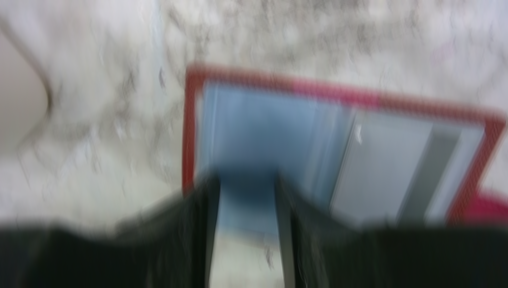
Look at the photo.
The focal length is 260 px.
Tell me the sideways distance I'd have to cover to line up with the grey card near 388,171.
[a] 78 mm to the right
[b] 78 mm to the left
a
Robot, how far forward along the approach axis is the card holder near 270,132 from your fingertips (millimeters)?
17 mm
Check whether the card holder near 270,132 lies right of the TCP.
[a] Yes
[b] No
a
